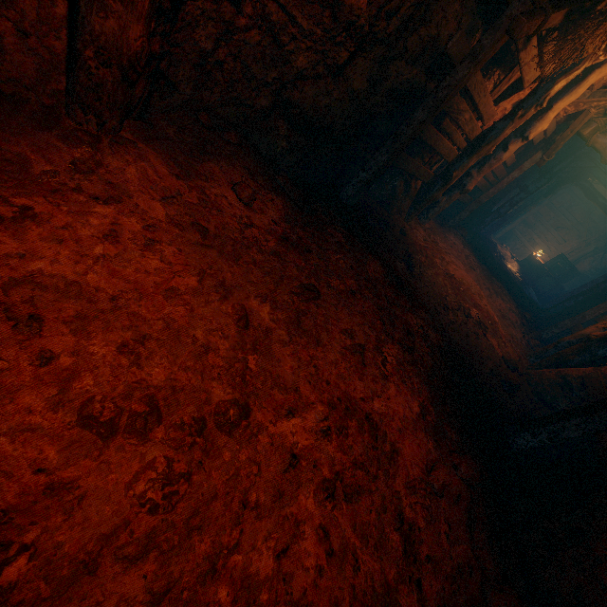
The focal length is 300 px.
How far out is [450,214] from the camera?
1070 centimetres

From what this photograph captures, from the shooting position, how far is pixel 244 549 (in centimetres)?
142

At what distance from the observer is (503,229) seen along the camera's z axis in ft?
61.3

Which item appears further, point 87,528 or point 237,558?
point 237,558

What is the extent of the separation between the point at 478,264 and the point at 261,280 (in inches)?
351

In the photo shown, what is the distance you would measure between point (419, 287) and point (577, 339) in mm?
3893

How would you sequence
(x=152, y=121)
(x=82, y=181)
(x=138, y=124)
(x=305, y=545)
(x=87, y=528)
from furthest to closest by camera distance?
(x=152, y=121)
(x=138, y=124)
(x=82, y=181)
(x=305, y=545)
(x=87, y=528)

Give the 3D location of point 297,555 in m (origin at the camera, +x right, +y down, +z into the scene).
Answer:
(-0.03, 1.28, 1.55)

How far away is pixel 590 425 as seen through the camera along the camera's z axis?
11.0 feet

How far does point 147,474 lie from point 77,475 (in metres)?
0.26

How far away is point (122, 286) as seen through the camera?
1799 mm

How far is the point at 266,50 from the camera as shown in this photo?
3.09m

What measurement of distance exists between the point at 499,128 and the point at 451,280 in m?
2.91

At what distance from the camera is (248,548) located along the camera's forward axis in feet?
4.72

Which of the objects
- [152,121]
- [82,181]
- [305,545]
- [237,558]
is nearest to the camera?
[237,558]

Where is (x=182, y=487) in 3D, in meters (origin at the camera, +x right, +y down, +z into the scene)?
(-0.56, 0.85, 1.40)

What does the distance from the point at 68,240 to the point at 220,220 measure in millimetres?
1186

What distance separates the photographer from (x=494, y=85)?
5082 mm

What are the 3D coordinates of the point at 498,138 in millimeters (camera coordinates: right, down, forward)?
(3652, -3084, 5688)

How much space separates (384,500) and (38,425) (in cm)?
204

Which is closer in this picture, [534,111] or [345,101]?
[345,101]

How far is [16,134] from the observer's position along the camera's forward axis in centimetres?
188

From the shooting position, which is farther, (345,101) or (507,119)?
(507,119)
